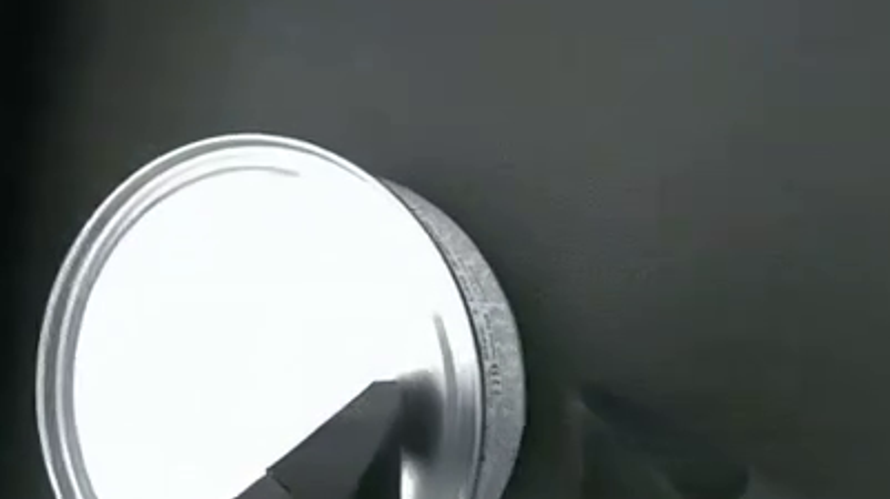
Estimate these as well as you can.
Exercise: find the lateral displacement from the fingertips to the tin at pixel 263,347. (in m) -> left by 0.035
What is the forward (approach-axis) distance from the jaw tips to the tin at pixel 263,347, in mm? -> 13
